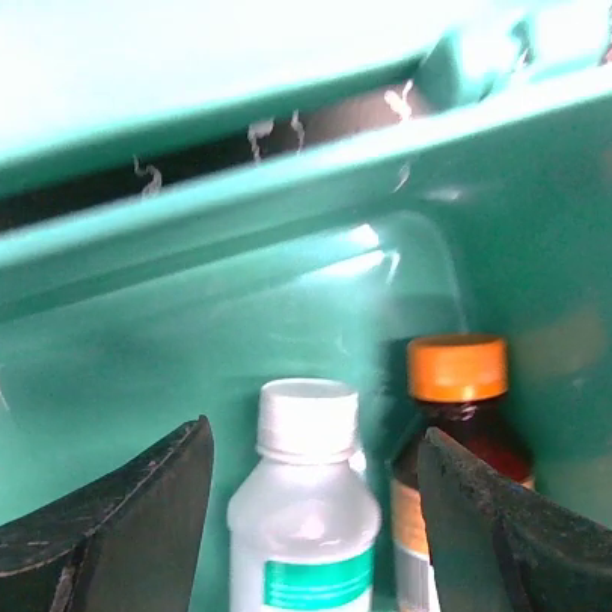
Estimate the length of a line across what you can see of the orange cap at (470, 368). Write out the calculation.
Actual size ~ 2.9 cm
Edge pixels: (409, 368), (505, 368)
Size in pixels = 505 - 409 = 96 px
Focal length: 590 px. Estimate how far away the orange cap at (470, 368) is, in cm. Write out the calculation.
Distance = focal length * actual size / size in pixels = 590 * 2.9 / 96 = 17.8 cm
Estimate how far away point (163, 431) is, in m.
0.196
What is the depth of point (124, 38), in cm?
8.2
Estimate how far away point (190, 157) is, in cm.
18.4
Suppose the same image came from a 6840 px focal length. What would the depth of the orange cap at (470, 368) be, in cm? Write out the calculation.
Distance = focal length * actual size / size in pixels = 6840 * 2.9 / 96 = 206.6 cm
